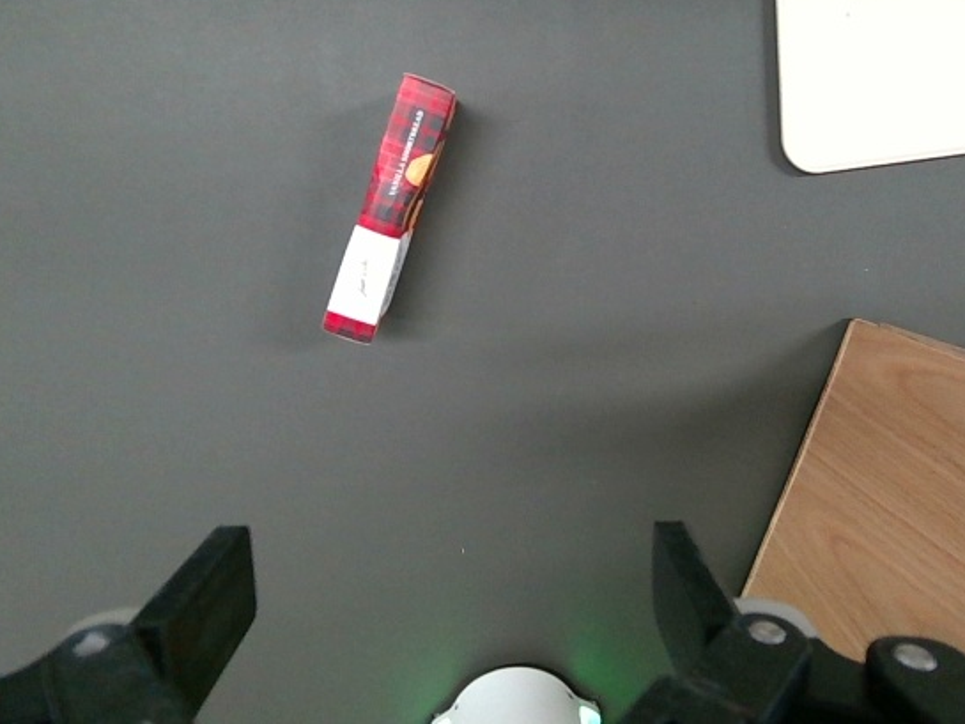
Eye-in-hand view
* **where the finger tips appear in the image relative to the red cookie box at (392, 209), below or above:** below
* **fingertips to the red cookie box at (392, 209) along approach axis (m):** 0.384
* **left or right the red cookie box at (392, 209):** left
